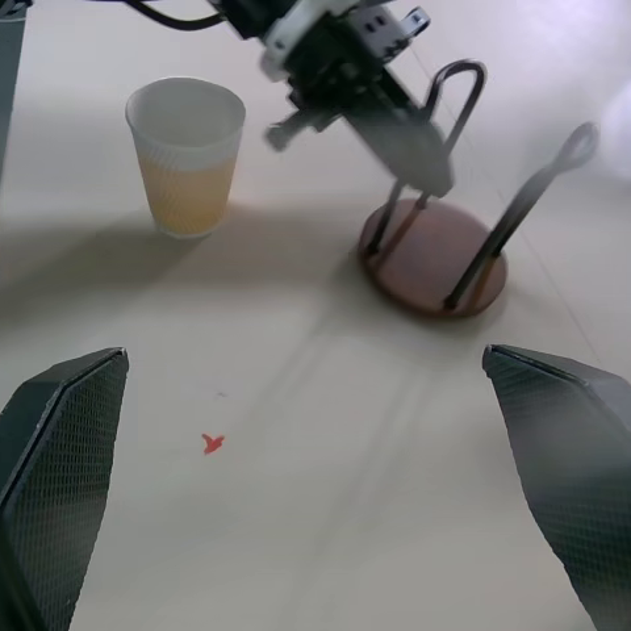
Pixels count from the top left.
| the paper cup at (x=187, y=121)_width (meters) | 0.06 |
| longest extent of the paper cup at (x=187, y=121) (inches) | 4 |
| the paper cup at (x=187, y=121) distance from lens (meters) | 0.34 |
